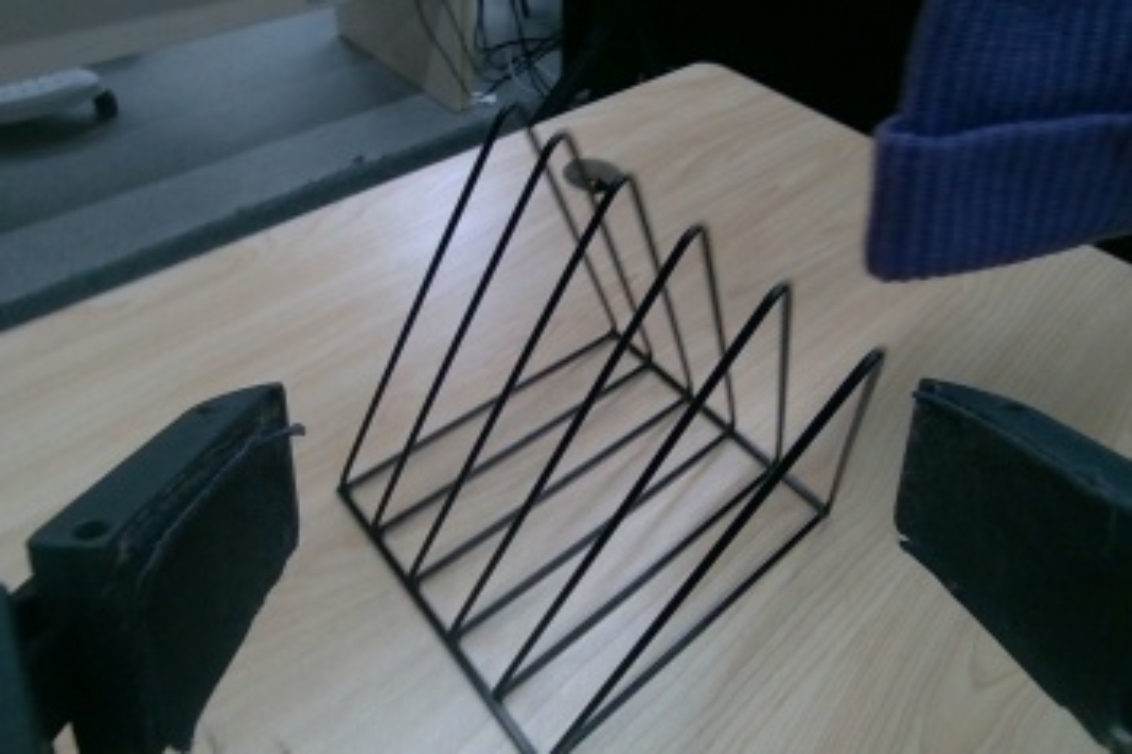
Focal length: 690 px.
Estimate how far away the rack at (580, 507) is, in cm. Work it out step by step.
Real span ≈ 23.5 cm
Edges: (398, 340), (753, 586)
Span in the image = √((753 − 398)² + (586 − 340)²) = 432 px
Distance = focal length × real span ÷ span in the image = 690 × 23.5 ÷ 432 = 37.5 cm
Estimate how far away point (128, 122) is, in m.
1.584
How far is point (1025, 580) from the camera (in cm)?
7.5
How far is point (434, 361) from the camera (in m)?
0.403
